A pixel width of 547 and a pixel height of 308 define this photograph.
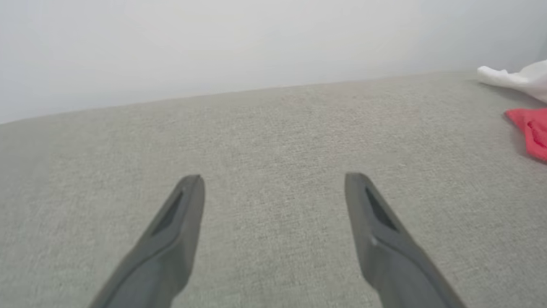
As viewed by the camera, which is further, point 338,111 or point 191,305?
point 338,111

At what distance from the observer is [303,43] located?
57.4 centimetres

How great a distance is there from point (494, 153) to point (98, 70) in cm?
52.1

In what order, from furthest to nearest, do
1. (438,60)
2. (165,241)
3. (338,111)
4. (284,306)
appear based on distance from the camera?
1. (438,60)
2. (338,111)
3. (284,306)
4. (165,241)

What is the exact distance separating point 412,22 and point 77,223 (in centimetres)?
57.4

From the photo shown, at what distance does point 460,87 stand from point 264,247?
29.2cm

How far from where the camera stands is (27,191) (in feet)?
0.925

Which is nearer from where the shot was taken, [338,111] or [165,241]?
[165,241]

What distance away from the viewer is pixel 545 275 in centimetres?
20.5

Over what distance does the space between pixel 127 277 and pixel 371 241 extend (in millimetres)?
52

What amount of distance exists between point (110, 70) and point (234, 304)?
17.83 inches

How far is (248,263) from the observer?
0.715 ft

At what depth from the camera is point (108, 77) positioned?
0.538 meters

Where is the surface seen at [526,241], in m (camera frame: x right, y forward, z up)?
(0.158, 0.222, -0.055)

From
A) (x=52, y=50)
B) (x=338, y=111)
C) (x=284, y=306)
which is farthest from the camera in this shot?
(x=52, y=50)

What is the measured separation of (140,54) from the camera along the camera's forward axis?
0.529 meters

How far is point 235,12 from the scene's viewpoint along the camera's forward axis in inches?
20.50

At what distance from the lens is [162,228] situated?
8.5cm

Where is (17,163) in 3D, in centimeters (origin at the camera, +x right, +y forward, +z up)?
(-22.6, 31.4, -0.9)

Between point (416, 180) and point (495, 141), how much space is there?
9.6cm

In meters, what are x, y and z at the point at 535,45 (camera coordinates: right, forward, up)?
(0.525, 0.682, 0.217)

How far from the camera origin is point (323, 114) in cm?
34.2

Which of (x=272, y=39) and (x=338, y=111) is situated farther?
(x=272, y=39)
